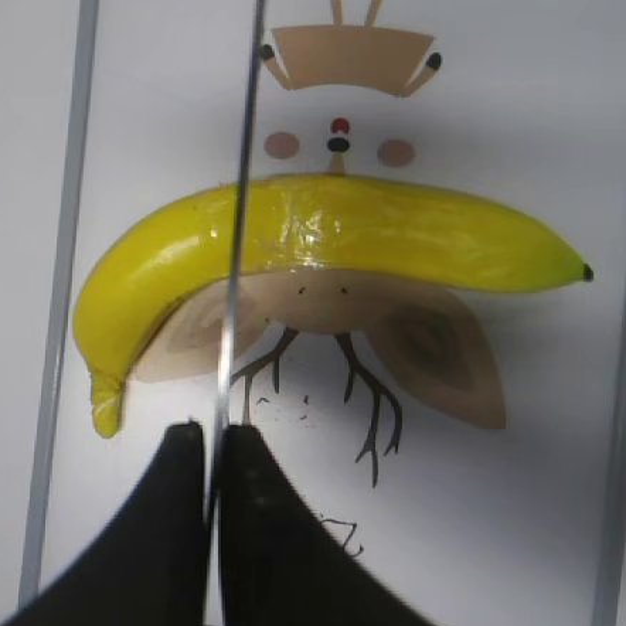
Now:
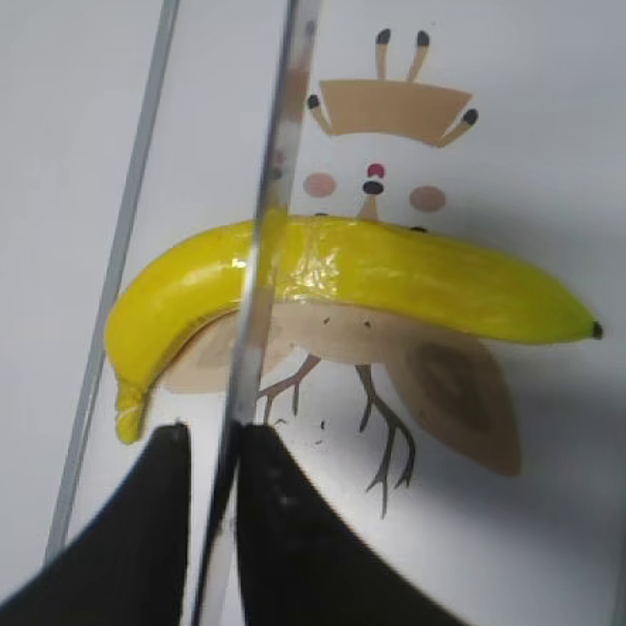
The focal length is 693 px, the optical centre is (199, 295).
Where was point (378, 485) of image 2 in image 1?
[368, 454]
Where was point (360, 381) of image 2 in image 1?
[341, 351]
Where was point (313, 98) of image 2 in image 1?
[267, 48]
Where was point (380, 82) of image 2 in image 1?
[337, 28]
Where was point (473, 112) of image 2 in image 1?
[437, 56]
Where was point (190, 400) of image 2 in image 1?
[164, 387]
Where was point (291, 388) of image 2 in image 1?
[270, 365]
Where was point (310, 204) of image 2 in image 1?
[273, 167]
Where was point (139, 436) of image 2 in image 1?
[119, 428]
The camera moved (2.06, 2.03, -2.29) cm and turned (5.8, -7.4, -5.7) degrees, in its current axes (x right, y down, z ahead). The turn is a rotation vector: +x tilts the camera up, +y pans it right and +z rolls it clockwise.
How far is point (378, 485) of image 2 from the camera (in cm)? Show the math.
Match in image 1: (368, 454)
Lens distortion: small
Corrected for the turn = (368, 454) rotated by (-5.8, 7.4, 5.7) degrees = (452, 560)
Parallax in y = 560 - 485 = 75 px
Pixels from centre = 560 - 295 = 265 px
Depth = (focal length × move down - pixels from centre × move ahead) / parallax = (693 × 2.03 - 265 × (-2.29)) / 75 = (1406.79 - (-606.85)) / 75 = 2013.64 / 75 = 26.8 cm
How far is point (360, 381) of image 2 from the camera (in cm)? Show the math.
Match in image 1: (341, 351)
Lens distortion: small
Corrected for the turn = (341, 351) rotated by (-5.8, 7.4, 5.7) degrees = (430, 445)
Parallax in x = 430 - 360 = 70 px
Pixels from centre = 430 - 199 = 231 px
Depth = (focal length × move right - pixels from centre × move ahead) / parallax = (693 × 2.06 - 231 × (-2.29)) / 70 = (1427.58 - (-528.99)) / 70 = 1956.57 / 70 = 28.0 cm
